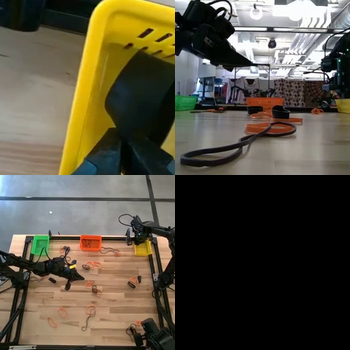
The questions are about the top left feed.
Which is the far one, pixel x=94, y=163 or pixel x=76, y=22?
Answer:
pixel x=76, y=22
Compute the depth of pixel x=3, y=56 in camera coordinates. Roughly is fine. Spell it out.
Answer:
one hundred twenty-nine millimetres
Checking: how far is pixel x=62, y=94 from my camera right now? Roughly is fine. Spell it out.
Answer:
one hundred thirty-three millimetres
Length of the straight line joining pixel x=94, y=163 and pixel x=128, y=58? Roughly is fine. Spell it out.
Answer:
seventy-four millimetres
